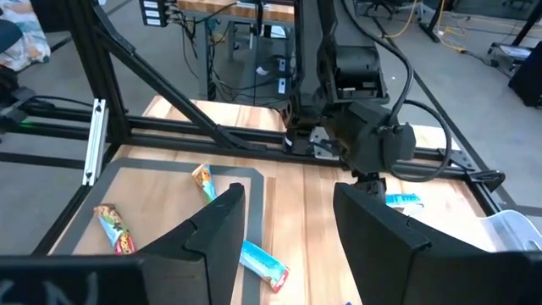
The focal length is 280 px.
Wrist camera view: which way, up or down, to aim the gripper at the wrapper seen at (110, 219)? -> down
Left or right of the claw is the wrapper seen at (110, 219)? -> left
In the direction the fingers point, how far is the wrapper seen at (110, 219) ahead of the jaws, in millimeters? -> around 249 mm
